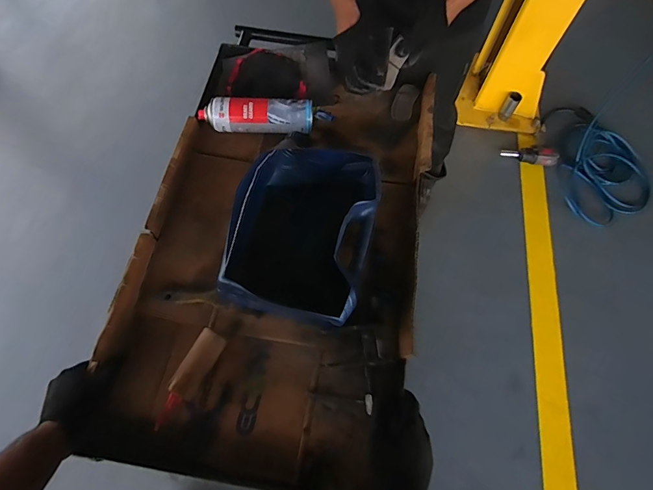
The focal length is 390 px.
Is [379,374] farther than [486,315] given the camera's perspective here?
No

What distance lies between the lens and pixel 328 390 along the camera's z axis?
0.618m

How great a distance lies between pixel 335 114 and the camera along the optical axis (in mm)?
845

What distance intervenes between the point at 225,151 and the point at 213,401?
1.544 feet

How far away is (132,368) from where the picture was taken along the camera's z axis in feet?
1.993

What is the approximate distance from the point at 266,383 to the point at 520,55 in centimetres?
169.7

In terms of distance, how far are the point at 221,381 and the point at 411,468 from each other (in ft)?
1.023

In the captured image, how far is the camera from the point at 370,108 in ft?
2.773

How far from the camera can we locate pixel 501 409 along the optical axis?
144.8 cm

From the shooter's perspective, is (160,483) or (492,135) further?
(492,135)

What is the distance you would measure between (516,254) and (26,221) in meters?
2.111

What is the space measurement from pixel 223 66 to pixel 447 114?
0.666m

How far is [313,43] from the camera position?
33.99 inches

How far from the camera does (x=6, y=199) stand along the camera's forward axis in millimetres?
1704

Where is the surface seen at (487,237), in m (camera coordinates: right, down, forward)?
(0.725, -0.033, 1.775)

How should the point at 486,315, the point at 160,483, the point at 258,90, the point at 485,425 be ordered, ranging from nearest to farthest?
the point at 258,90, the point at 160,483, the point at 485,425, the point at 486,315

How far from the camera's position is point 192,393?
588 millimetres

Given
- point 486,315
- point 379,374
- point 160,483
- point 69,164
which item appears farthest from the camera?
point 69,164

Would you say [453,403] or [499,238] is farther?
[499,238]

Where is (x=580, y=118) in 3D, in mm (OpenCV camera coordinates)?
(1174, -584, 1825)

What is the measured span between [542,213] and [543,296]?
1.190 feet

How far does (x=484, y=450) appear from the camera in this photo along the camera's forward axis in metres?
1.448

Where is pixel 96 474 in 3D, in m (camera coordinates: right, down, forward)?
(-0.758, 0.754, 1.298)
